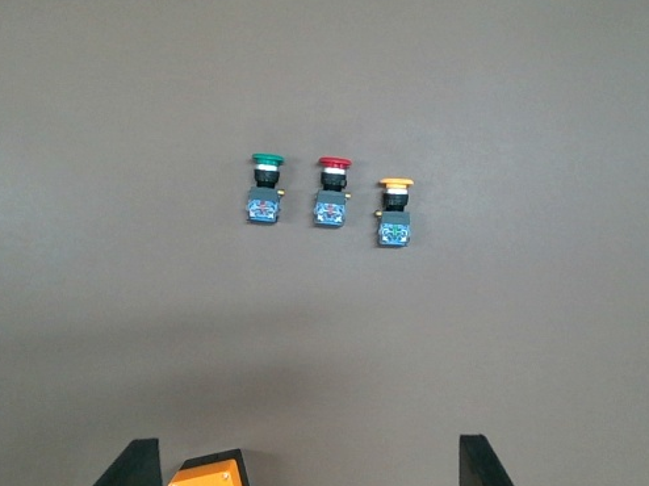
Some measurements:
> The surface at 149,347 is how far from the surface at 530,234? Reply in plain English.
About 47.9 cm apart.
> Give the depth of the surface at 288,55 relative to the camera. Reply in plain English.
Somewhere near 60.9 cm.
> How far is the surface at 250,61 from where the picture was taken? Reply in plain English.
The camera is 61.1 cm from the surface at 250,61.
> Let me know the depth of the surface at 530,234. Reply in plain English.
The camera is 59.9 cm from the surface at 530,234.
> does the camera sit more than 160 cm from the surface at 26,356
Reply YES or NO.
NO
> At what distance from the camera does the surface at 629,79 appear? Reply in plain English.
Somewhere near 59.1 cm.
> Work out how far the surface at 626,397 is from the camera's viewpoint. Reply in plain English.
About 59.6 cm from the camera.
